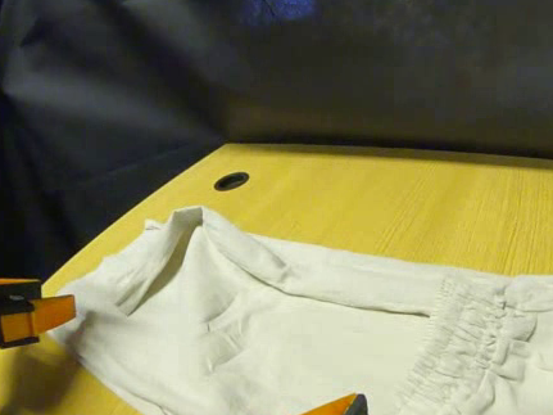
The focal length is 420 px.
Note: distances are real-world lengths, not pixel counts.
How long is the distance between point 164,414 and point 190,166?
0.621 meters

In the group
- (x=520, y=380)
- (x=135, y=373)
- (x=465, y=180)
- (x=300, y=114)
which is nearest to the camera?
(x=520, y=380)

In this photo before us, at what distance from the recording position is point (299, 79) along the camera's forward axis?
0.595 meters

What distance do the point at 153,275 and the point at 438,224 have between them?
0.340m

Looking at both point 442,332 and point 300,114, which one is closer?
point 442,332

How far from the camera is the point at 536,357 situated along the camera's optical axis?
8.29 inches

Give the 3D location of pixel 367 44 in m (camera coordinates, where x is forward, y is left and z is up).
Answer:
(0.507, -0.103, 0.248)

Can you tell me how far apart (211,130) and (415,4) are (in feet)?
1.449

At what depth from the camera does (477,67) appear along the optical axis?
0.443 metres

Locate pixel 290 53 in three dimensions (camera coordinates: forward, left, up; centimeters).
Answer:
(57.4, -0.3, 25.3)

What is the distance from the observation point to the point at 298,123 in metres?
0.652

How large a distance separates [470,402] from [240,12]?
0.611 m

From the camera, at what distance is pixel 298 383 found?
29.3 centimetres

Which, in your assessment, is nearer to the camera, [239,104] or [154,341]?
[154,341]

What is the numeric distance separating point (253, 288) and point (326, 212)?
0.165 m

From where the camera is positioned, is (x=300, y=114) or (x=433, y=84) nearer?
(x=433, y=84)

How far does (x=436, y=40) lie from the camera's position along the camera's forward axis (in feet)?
1.477

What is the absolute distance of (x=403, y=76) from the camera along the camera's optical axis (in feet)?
1.676

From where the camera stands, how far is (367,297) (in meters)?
0.337

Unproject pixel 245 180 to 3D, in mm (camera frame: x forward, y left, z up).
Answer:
(670, 52, 48)

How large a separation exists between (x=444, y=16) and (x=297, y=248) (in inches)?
13.85

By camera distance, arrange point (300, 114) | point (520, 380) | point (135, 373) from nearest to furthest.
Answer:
1. point (520, 380)
2. point (135, 373)
3. point (300, 114)

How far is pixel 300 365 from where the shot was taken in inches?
12.17
